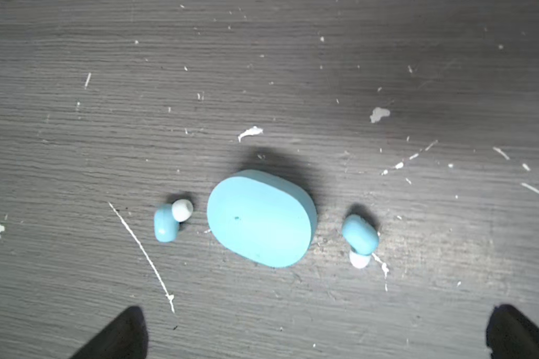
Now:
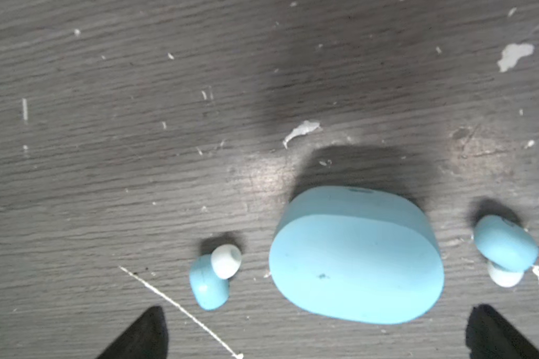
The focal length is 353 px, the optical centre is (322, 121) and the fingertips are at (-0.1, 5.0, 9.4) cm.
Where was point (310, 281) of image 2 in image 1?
[228, 221]
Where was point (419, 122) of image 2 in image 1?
[321, 143]
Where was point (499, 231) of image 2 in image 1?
[357, 225]
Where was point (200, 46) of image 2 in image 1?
[204, 67]
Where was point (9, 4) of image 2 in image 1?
[103, 18]
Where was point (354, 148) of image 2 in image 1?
[280, 151]
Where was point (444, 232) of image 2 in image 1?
[327, 223]
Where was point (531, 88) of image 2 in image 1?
[387, 137]
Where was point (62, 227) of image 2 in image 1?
[80, 163]
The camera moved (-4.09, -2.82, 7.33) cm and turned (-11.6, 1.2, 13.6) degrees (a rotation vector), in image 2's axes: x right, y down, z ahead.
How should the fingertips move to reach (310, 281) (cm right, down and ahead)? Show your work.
In image 1: (228, 221)
Lens distortion: small
Corrected for the turn = (228, 221) rotated by (11.6, -1.2, -13.6) degrees = (241, 167)
Shift in y = 167 - 281 = -114 px
Pixels from centre = 167 - 121 = 46 px
Depth = (focal length × move down - pixels from centre × move ahead) / shift = (353 × (-2.82) - 46 × 7.33) / (-114) = (-995.46 - 337.18) / (-114) = -1332.64 / (-114) = 11.7 cm
Right of the camera ≈ -0.4 cm
Down from the camera ≈ 5.0 cm
Offset = (right, down, depth) - fingertips = (-0.4, 5.0, 11.7) - (-0.1, 5.0, 9.4) = (-0.3, 0.0, 2.3) cm
Between the fingers? no
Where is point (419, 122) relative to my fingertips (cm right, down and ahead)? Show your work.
In image 1: (321, 143)
Lens distortion: small
Corrected for the turn = (321, 143) rotated by (11.6, -1.2, -13.6) degrees = (310, 72)
Shift in x = 310 - 419 = -109 px
Pixels from centre = 310 - 322 = -12 px
Depth = (focal length × move right - pixels from centre × move ahead) / shift = (353 × (-4.09) - (-12) × 7.33) / (-109) = (-1443.77 - (-87.96)) / (-109) = -1355.81 / (-109) = 12.4 cm
Right of the camera = (x - centre x) × depth / focal length = (419 - 322) × 12.4 / 353 = 3.4 cm
Down from the camera = (y - centre y) × depth / focal length = (122 - 121) × 12.4 / 353 = 0.0 cm
Offset = (right, down, depth) - fingertips = (3.4, 0.0, 12.4) - (-0.1, 5.0, 9.4) = (3.5, -5.0, 3.0) cm
Between the fingers? no
